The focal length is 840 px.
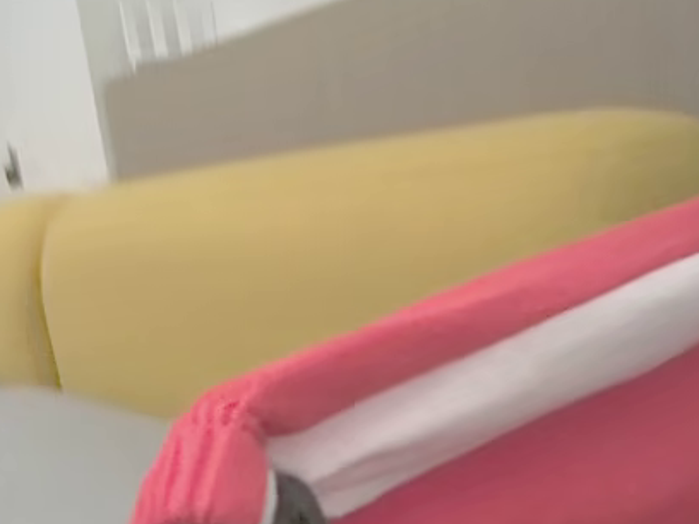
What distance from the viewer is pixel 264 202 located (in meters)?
1.057

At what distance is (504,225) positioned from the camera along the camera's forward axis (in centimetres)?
79.4

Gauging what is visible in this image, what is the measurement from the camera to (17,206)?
166.4 centimetres

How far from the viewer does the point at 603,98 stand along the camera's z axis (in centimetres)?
105.2

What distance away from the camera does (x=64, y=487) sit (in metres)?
0.861

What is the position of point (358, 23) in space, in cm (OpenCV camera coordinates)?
(0.8, -33.5, 130.3)

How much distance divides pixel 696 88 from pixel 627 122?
18.2 centimetres

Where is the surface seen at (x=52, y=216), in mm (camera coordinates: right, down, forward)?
(-548, -87, 1543)

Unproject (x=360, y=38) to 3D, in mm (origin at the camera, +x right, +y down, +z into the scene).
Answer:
(11, -315, 1306)

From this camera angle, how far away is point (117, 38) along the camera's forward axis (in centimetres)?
184.3

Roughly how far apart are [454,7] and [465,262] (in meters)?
0.488

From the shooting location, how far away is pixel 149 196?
1296 millimetres

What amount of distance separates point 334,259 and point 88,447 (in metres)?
0.392

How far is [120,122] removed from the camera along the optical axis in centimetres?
180.6

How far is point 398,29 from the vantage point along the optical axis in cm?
125.4
